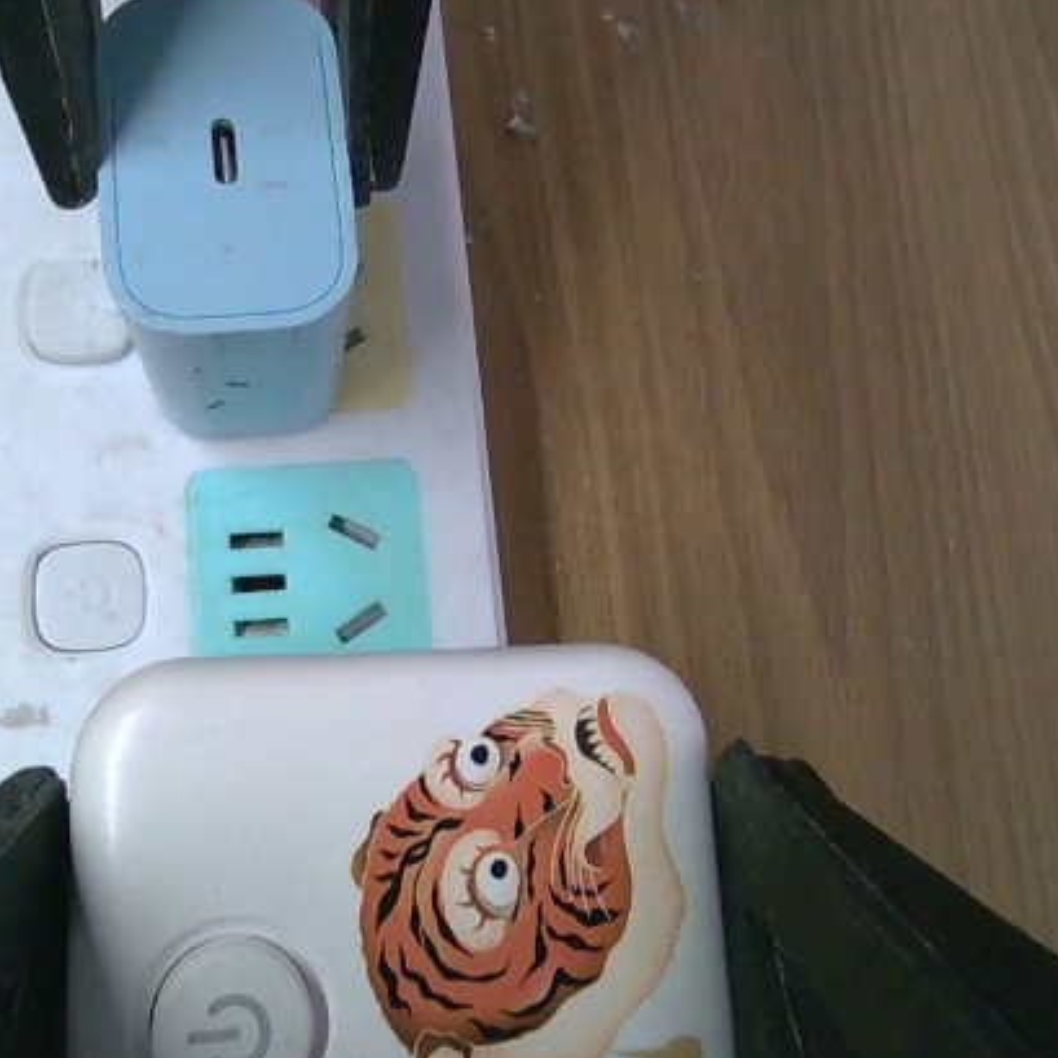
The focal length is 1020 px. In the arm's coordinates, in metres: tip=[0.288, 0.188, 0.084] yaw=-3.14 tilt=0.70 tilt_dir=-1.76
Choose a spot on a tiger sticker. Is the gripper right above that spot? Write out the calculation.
Tiger sticker: at (521, 883)
Where the gripper would land: (399, 822)
Offset right in the image ≈ 0.008 m
Offset up in the image ≈ -0.004 m
Image right, in the arm's axes = (cos(yaw), sin(yaw)) = (cos(-3.14), sin(-3.14)) = (-1.000, -0.002)
Image up, in the arm's axes = (-sin(yaw), cos(yaw)) = (0.002, -1.000)
Move = offset right × image right + offset up × image up = 0.008 × (-1.000, -0.002) + (-0.004) × (0.002, -1.000) = (-0.008, 0.004) m
New position = tip + move = (0.288, 0.188) + (-0.008, 0.004) = (0.280, 0.192) m
Length of the move = √((-0.008)² + 0.004²) = 0.009 m
Lined up (within 0.02 m)? 0.009 < 0.02, so yes
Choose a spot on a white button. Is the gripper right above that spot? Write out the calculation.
White button: at (231, 1020)
Where the gripper would land: (399, 822)
Offset right in the image ≈ -0.015 m
Offset up in the image ≈ -0.013 m
Image right, in the arm's axes = (cos(yaw), sin(yaw)) = (cos(-3.14), sin(-3.14)) = (-1.000, -0.002)
Image up, in the arm's axes = (-sin(yaw), cos(yaw)) = (0.002, -1.000)
Move = offset right × image right + offset up × image up = -0.015 × (-1.000, -0.002) + (-0.013) × (0.002, -1.000) = (0.015, 0.013) m
New position = tip + move = (0.288, 0.188) + (0.015, 0.013) = (0.303, 0.201) m
Length of the move = √(0.015² + 0.013²) = 0.01985 m
Lined up (within 0.02 m)? 0.01985 < 0.02, so yes
